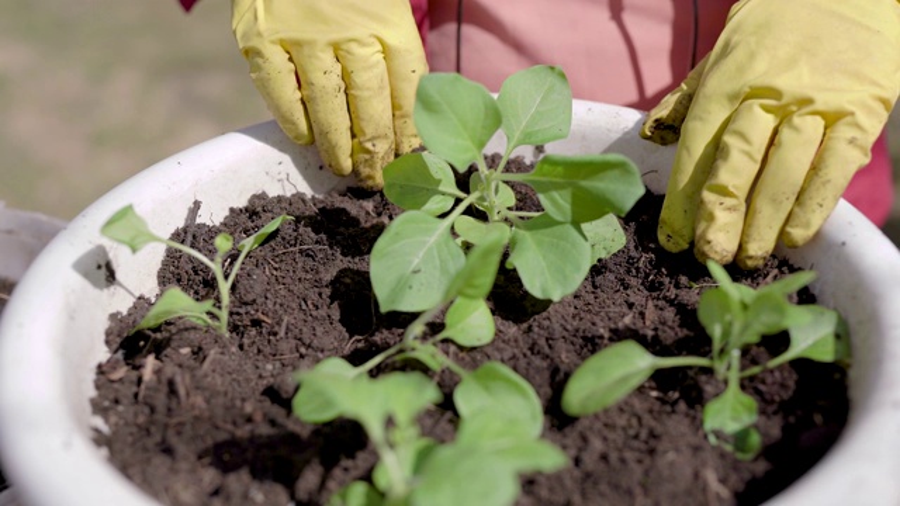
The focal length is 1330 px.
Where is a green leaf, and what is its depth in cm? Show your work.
Pixel: (584, 186)
Edge pixels: (502, 177), (644, 189)
Apparent size = sqrt((644 - 502)**2 + (189 - 177)**2) = 143 px
Physical size ~ 7.2 cm
Distance from the camera = focal length * physical size / apparent size = 1330 * 7.2 / 143 = 67.0 cm
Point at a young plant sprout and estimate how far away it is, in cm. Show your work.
Pixel: (729, 339)
Edge pixels: (563, 406), (838, 316)
Apparent size = sqrt((838 - 563)**2 + (406 - 316)**2) = 289 px
Physical size ~ 13.7 cm
Distance from the camera = focal length * physical size / apparent size = 1330 * 13.7 / 289 = 63.0 cm
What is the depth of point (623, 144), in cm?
81.5
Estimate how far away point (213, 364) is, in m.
0.682
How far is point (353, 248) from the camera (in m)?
0.781
